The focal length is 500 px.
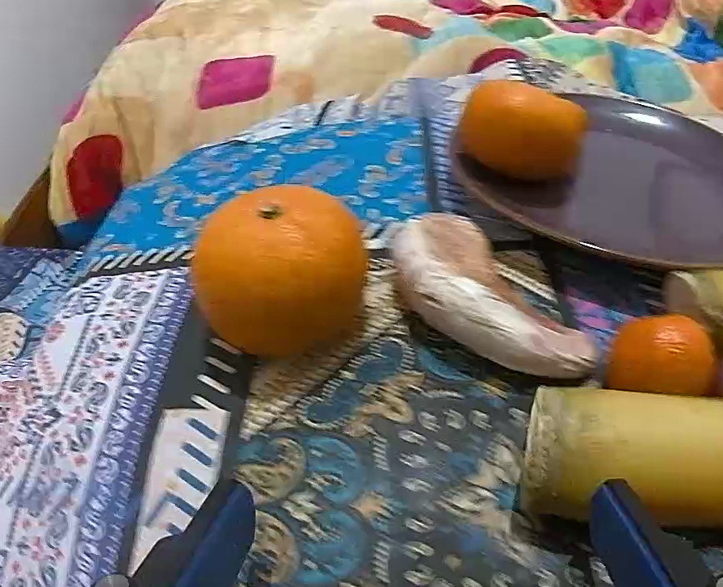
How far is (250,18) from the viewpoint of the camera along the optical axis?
627 mm

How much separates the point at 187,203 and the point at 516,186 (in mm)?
187

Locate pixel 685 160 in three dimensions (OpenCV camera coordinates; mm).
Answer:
(198, -91, 256)

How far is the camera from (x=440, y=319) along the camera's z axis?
0.560 ft

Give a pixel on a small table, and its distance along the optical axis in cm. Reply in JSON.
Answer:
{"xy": [342, 560], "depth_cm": 12.6}

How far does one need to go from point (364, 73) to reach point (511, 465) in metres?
0.48

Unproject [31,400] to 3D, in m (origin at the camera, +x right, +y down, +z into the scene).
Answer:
(-0.157, 0.043, 0.191)

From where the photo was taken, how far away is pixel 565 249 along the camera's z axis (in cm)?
21.2

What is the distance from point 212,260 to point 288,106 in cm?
38.6

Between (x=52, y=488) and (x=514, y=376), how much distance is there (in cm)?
17.8

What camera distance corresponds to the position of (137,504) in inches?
5.75

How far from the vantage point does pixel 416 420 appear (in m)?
0.16

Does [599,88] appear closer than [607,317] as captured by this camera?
No

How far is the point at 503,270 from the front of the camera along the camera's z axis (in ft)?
0.68

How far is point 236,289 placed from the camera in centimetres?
16.0

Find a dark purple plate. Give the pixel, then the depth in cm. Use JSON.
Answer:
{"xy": [665, 197], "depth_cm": 23.2}

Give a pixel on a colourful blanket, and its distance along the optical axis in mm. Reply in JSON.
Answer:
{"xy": [584, 27], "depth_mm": 618}

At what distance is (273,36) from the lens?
58.6 cm

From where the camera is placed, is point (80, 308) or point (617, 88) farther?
point (617, 88)

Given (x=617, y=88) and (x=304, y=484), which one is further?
(x=617, y=88)
